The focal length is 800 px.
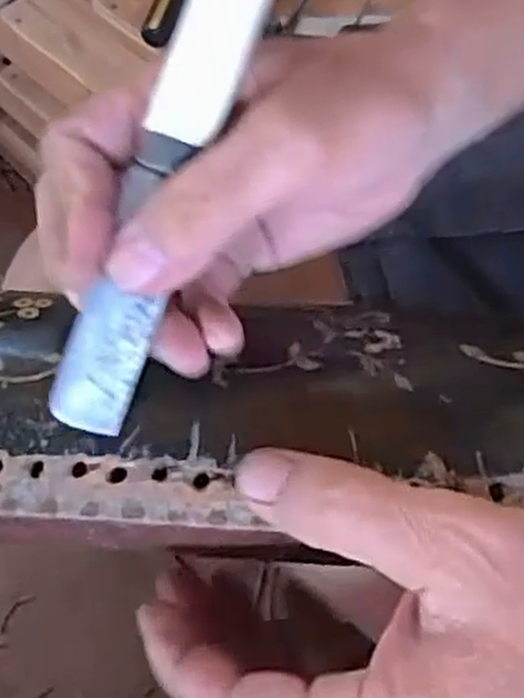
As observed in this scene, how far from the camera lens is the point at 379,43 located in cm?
24.8

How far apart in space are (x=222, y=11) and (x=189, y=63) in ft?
0.06

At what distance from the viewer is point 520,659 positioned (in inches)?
8.53

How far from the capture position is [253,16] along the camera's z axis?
223 mm

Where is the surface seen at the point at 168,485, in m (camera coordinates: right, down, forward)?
(-0.030, 0.040, 0.253)

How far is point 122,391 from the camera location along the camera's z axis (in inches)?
9.86

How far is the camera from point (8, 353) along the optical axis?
26.6 centimetres

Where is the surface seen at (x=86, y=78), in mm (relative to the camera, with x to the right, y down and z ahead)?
(-154, -239, 664)

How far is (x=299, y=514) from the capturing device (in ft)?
0.77

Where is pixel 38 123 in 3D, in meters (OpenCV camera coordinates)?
(-0.221, -0.224, 0.745)

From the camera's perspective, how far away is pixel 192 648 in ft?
0.84

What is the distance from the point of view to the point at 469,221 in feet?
1.26

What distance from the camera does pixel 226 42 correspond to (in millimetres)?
224

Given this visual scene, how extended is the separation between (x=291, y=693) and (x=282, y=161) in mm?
147
